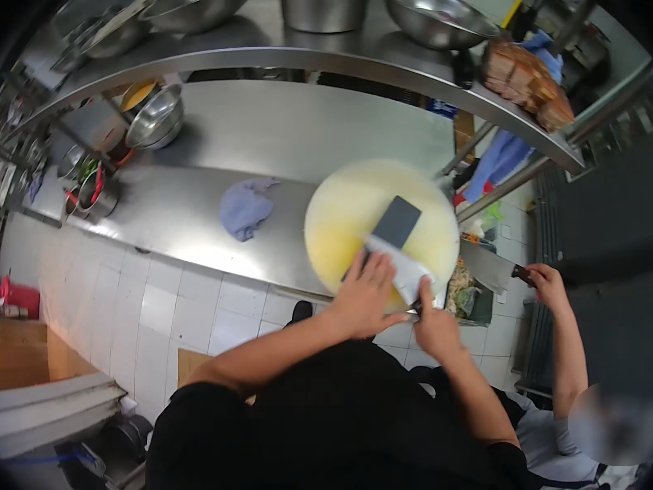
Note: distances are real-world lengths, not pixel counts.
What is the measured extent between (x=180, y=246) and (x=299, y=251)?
34.2 centimetres

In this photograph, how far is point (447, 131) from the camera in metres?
0.73

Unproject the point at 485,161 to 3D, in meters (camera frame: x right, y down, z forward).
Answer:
(0.389, -0.210, 0.501)

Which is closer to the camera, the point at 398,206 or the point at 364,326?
the point at 364,326

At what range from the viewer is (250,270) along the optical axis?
619mm

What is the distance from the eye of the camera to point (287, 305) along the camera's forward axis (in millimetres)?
1401

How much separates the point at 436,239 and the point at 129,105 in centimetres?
115.4

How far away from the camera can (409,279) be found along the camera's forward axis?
1.584 feet

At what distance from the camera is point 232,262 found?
623mm

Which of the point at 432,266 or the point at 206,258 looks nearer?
the point at 432,266

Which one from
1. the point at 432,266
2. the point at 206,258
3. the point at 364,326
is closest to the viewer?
the point at 364,326

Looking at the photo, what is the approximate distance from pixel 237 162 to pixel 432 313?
68.2cm

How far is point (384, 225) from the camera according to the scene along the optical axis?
51.5cm

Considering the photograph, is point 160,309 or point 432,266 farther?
point 160,309

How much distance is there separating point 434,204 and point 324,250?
270mm

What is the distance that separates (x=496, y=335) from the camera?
1294 millimetres

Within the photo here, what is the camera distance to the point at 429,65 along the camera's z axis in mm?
248

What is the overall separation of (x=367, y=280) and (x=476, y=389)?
0.28m

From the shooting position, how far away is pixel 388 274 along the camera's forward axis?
46.6 centimetres

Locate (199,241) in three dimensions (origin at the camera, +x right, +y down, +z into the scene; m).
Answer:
(-0.344, -0.012, 0.621)

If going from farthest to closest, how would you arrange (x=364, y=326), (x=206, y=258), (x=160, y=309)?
1. (x=160, y=309)
2. (x=206, y=258)
3. (x=364, y=326)

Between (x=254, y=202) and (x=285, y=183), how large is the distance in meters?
0.10

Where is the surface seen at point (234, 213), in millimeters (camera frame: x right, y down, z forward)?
(-236, -84, 615)
